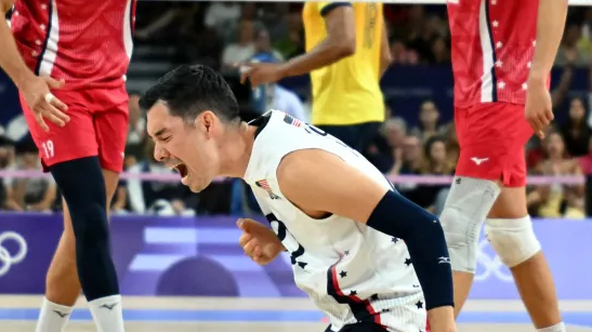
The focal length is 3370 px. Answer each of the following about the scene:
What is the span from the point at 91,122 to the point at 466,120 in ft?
4.86

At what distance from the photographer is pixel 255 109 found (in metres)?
34.1

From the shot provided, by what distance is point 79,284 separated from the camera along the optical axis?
13313 millimetres

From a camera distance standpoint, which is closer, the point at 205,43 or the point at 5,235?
the point at 5,235

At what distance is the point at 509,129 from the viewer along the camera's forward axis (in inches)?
505

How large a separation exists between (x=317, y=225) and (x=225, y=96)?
0.44 m

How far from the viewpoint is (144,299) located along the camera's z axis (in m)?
27.4

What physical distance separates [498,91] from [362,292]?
356 centimetres

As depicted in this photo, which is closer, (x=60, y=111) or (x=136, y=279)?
(x=60, y=111)

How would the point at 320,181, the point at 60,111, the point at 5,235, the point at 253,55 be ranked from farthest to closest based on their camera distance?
the point at 253,55
the point at 5,235
the point at 60,111
the point at 320,181

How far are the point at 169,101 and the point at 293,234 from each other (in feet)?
1.98

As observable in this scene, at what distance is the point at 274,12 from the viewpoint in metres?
37.9

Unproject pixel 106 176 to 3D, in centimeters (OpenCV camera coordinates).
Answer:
(-76, 4, 1357)

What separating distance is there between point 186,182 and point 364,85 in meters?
10.1

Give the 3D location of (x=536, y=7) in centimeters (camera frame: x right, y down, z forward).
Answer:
(94, -62, 1315)

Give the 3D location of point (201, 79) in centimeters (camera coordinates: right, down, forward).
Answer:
(-26, -24, 927)

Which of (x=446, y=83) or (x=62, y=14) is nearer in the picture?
(x=62, y=14)

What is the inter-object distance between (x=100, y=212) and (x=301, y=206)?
3.95m

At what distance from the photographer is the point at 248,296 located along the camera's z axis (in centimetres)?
2792

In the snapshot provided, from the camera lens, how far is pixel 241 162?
9.30 meters

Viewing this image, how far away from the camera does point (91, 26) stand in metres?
13.4

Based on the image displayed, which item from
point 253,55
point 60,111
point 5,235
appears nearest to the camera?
point 60,111

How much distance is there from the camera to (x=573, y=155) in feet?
109
